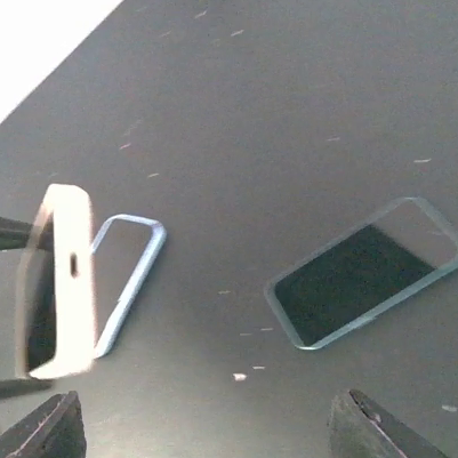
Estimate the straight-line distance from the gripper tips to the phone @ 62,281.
Approximately 9.6 cm.
